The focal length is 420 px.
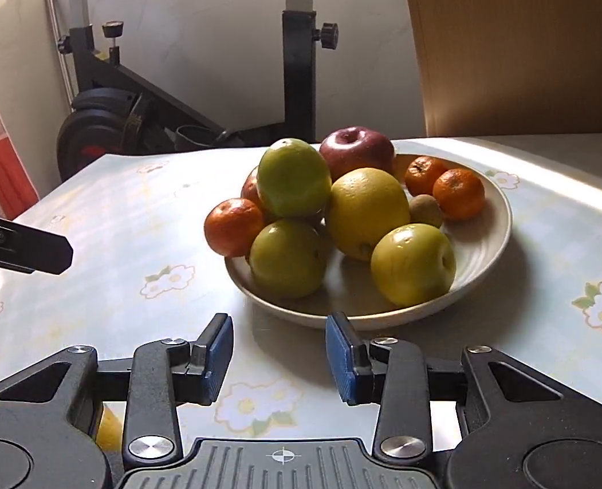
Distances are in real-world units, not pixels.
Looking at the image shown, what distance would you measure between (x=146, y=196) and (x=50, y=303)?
0.618ft

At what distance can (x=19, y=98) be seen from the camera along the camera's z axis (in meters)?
1.118

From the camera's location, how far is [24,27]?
1.085m

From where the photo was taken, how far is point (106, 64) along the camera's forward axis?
929 millimetres

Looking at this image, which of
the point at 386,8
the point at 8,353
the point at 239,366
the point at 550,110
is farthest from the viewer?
the point at 386,8

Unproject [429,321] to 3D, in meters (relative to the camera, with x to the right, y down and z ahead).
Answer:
(0.073, 0.044, 0.231)

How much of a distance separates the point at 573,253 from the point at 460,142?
0.213 meters

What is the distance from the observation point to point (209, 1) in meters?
1.047

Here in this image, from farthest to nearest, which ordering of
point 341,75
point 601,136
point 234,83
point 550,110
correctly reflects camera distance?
point 234,83
point 341,75
point 550,110
point 601,136

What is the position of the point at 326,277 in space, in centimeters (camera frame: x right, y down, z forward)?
(1.7, 2.2, 28.0)

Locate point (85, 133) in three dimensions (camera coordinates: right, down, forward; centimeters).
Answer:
(-60.1, -30.7, 105.4)

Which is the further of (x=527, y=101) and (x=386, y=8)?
(x=386, y=8)

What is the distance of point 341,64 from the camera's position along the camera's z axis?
1051 millimetres

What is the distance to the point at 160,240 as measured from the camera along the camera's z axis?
37.7 centimetres

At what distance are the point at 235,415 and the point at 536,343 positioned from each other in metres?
0.163

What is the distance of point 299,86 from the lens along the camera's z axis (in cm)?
82.8

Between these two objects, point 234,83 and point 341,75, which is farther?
point 234,83

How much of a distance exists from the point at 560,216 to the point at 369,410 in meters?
0.205

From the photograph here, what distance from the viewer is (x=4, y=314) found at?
325mm

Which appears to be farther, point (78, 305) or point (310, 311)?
point (78, 305)

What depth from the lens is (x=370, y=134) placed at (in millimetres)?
316

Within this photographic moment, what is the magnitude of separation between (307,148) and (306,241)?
0.057 metres

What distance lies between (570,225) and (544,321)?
0.101 meters
